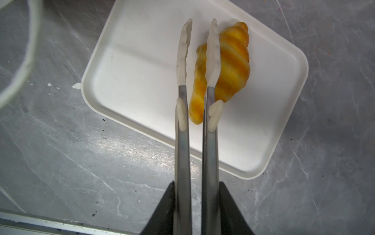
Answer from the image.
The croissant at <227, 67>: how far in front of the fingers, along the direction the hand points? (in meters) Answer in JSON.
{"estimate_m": 0.103}
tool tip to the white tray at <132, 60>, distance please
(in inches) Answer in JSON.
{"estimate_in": 7.2}
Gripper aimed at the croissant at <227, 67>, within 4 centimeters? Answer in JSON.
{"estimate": false}
